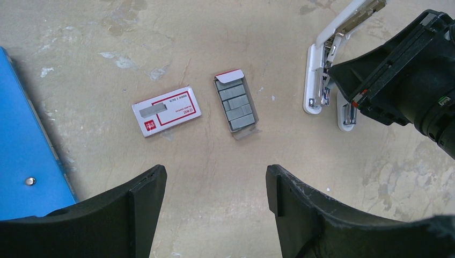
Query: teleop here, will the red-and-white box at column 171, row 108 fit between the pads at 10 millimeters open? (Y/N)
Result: N
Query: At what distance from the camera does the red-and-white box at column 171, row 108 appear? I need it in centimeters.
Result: 25.6 centimeters from the camera.
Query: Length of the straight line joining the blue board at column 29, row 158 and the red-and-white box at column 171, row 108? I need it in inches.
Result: Close to 5.3 inches.
